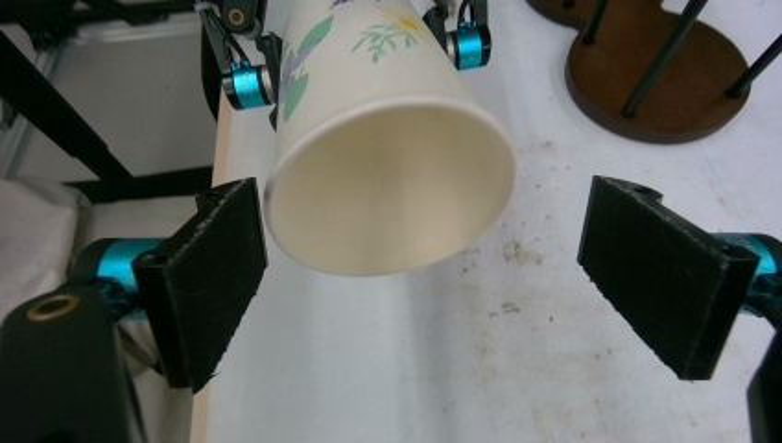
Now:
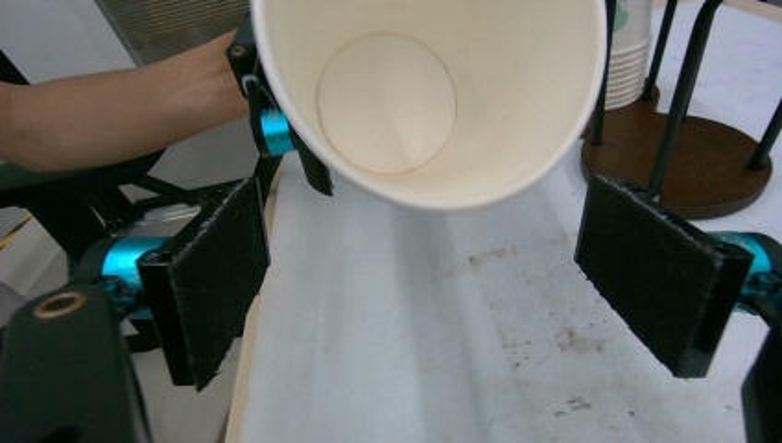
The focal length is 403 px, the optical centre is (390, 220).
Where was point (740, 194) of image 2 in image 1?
[707, 124]
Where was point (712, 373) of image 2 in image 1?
hidden
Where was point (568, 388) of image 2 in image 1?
[505, 294]
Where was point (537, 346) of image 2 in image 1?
[485, 254]
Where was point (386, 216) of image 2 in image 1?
hidden
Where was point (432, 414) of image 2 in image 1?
[385, 307]
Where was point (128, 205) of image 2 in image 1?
[54, 16]
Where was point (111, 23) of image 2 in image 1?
out of view
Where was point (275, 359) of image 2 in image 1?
hidden
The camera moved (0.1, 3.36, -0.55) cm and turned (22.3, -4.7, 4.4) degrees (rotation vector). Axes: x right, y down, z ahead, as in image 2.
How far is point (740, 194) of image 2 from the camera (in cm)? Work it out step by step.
In image 1: (707, 124)
Lens distortion: small
With the camera's turn undone = (707, 124) rotated by (-22.3, 4.7, -4.4) degrees = (751, 255)
Shift in y = 255 - 194 = 61 px
Pixels from centre = 255 - 220 = 35 px
Depth = (focal length * move down - pixels from centre * move ahead) / shift = (403 * 3.36 - 35 * (-0.55)) / 61 = (1354.08 - (-19.25)) / 61 = 1373.33 / 61 = 22.5 cm
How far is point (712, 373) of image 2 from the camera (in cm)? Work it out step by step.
In image 1: hidden, so can't triangulate
Estimated depth: about 17.6 cm
